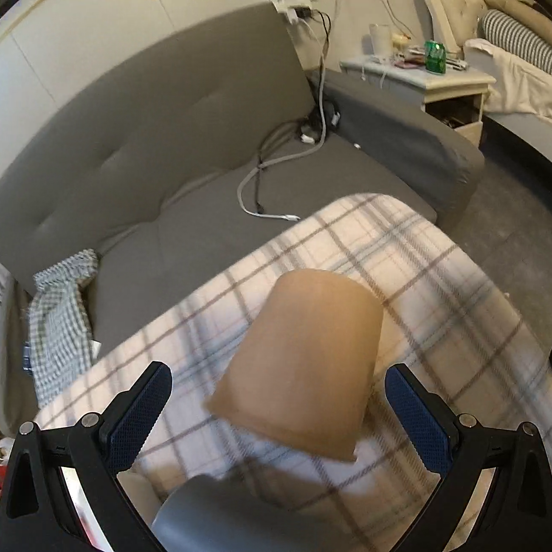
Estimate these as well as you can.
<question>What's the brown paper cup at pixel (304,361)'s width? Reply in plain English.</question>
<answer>The brown paper cup at pixel (304,361) is approximately 7.0 cm in width.</answer>
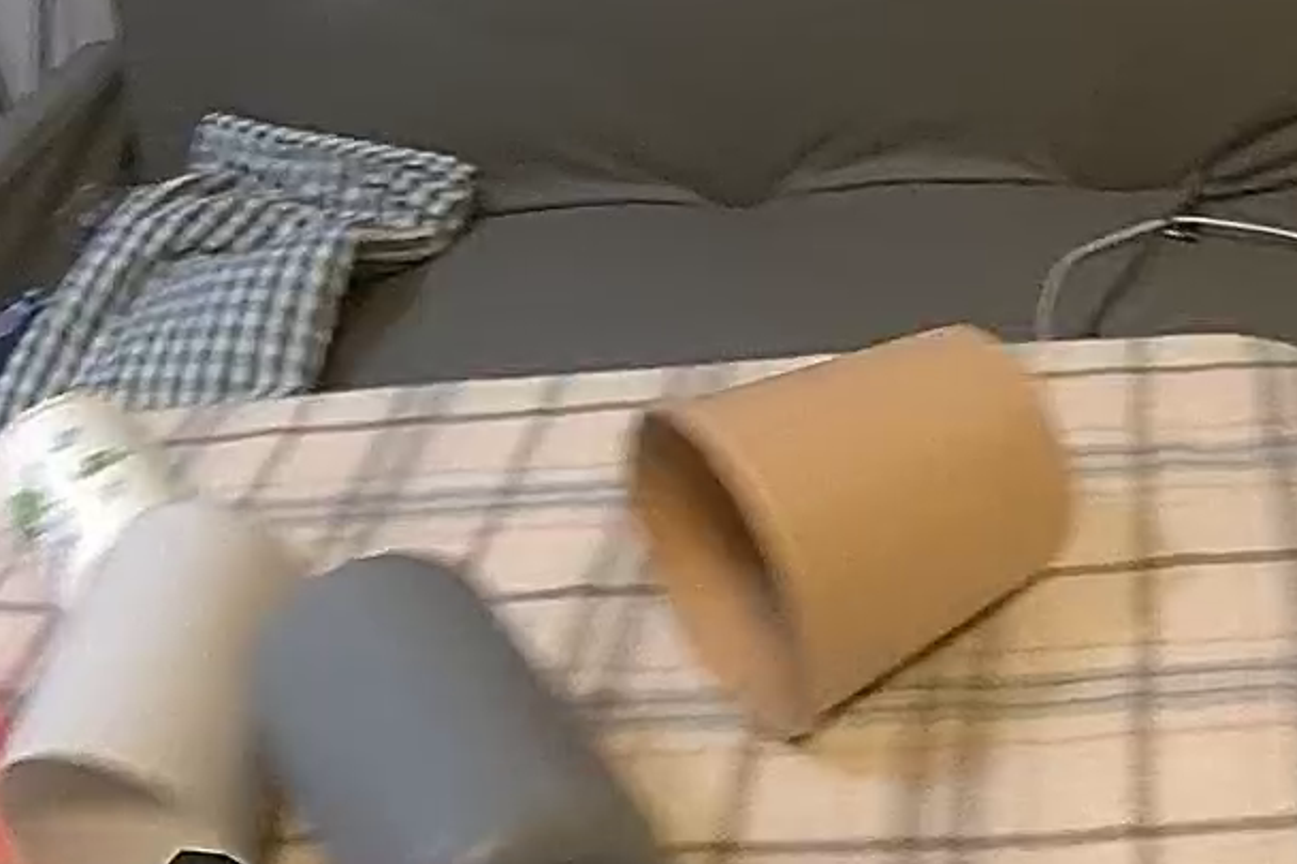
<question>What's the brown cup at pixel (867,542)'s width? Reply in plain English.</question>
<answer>The brown cup at pixel (867,542) is approximately 7.7 cm in width.</answer>
